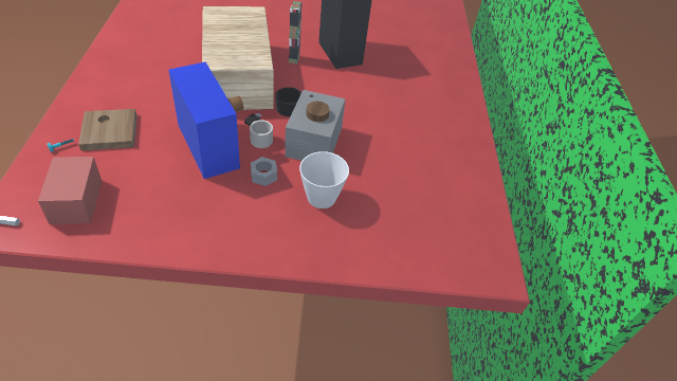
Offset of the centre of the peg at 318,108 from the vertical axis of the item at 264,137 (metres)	0.074
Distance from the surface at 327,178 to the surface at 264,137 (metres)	0.107
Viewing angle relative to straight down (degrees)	43
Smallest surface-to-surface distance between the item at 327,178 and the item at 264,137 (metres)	0.089
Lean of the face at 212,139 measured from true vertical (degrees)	0
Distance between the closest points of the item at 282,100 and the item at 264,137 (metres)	0.046
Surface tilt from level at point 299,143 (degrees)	90
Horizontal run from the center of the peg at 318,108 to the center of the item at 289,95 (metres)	0.085
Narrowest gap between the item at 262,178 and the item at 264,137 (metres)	0.034
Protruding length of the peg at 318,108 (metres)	0.010
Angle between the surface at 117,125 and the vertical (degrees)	90
